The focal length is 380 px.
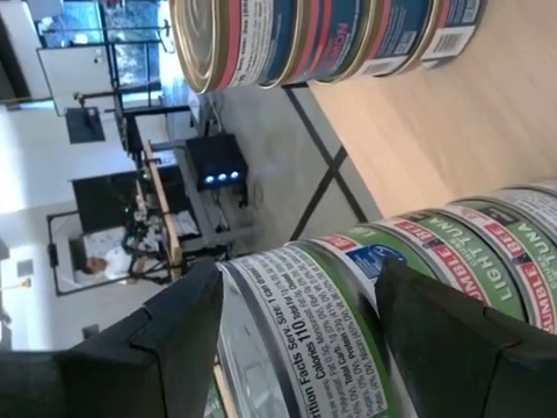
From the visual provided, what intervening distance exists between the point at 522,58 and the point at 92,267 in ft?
11.903

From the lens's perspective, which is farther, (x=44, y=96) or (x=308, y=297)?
(x=44, y=96)

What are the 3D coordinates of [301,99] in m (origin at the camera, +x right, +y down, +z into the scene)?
(0.134, -0.664, 2.291)

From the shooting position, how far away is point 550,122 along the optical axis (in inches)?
8.02

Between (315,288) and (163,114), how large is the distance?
4655 mm

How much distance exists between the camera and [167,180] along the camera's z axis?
3549mm

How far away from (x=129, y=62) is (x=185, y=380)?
16.980 ft

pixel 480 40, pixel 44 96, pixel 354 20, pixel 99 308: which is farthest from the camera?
pixel 44 96

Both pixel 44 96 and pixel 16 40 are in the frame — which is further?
pixel 44 96

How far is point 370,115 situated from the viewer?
333 mm

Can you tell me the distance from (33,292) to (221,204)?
184.1cm

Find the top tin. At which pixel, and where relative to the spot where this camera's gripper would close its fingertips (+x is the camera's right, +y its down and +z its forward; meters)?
[294,337], offset (-0.001, 0.016, -0.004)

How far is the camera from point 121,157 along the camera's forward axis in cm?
383.9

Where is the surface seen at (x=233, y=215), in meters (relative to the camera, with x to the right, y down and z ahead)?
(-0.438, 0.063, 3.641)

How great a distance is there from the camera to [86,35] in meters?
4.162

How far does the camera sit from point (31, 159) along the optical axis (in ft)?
11.871

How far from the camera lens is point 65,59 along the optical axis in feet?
13.748

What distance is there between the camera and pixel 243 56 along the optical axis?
175 mm
